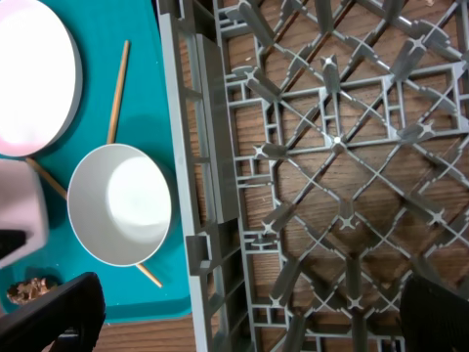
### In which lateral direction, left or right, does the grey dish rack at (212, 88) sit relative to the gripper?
Pretty sure it's left.

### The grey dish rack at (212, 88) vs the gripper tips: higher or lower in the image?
In the image, the grey dish rack at (212, 88) appears higher than the gripper tips.

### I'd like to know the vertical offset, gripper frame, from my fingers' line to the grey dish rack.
A correction of 2.5 centimeters up.

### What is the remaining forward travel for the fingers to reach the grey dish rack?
It's 20.7 centimeters.

